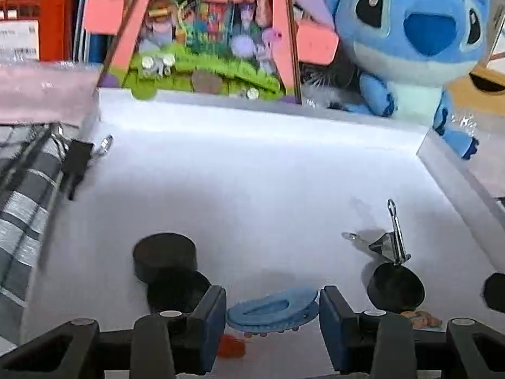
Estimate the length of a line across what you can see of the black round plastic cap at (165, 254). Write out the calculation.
Real span ≈ 3.3 cm
Edges: (133, 263), (195, 247)
Span in pixels = √((195 − 133)² + (263 − 247)²) = 64 px
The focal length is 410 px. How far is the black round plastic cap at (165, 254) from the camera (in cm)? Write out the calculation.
Distance = focal length × real span / span in pixels = 410 × 3.3 / 64 = 21.1 cm
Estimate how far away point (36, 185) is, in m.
0.220
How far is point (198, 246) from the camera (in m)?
0.226
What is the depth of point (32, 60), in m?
0.352
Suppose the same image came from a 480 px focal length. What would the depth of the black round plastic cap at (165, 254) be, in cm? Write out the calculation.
Distance = focal length × real span / span in pixels = 480 × 3.3 / 64 = 24.8 cm
